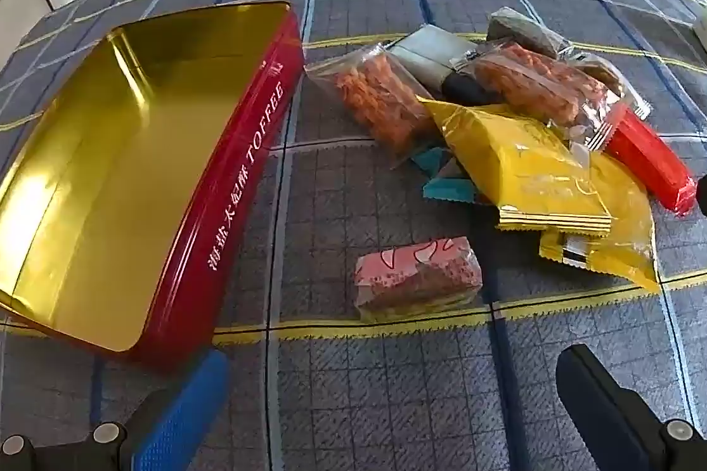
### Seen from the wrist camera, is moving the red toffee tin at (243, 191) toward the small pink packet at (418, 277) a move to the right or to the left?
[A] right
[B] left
A

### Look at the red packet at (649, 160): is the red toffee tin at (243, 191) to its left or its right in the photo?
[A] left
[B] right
A

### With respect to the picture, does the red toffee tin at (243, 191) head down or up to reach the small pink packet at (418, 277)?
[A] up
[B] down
B

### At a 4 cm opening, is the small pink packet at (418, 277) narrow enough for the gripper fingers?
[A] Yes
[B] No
A

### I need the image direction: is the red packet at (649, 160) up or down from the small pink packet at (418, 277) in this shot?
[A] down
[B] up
B

